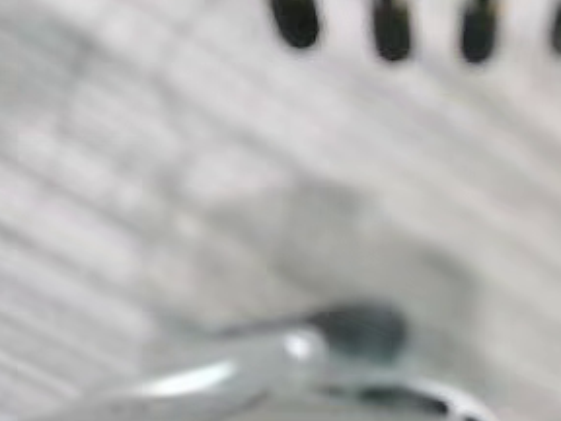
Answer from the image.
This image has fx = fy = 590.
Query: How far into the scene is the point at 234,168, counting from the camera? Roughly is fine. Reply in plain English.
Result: From where the picture was taken, the point at 234,168 is about 21 inches away.
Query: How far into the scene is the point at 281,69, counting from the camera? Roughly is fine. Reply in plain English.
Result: From where the picture was taken, the point at 281,69 is about 22 inches away.
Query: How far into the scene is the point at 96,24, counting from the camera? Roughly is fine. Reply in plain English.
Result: From where the picture was taken, the point at 96,24 is about 21 inches away.
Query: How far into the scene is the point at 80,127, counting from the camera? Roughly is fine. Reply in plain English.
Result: From where the picture was taken, the point at 80,127 is about 21 inches away.
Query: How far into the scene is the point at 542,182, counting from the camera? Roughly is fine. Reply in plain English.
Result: From where the picture was taken, the point at 542,182 is about 23 inches away.
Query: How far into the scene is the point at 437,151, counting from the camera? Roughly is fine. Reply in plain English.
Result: From where the picture was taken, the point at 437,151 is about 22 inches away.
